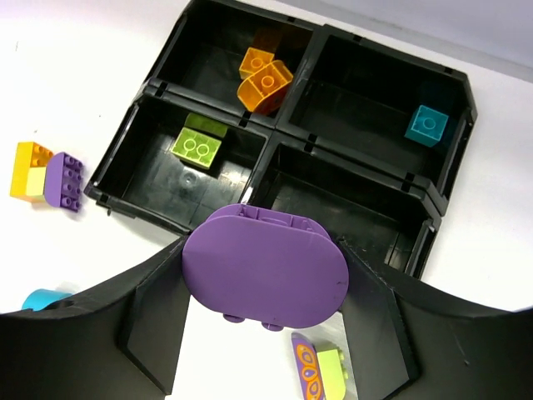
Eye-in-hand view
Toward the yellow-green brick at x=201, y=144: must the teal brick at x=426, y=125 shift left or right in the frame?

left

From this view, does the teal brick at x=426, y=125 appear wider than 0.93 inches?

yes

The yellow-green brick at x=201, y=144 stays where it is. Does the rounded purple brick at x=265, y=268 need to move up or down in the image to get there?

up

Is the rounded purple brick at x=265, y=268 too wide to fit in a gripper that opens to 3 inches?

no

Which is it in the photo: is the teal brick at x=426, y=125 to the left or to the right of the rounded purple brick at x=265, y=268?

right

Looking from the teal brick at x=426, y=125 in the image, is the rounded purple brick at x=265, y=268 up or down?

down

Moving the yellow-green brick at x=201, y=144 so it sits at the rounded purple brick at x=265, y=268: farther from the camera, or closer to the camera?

closer

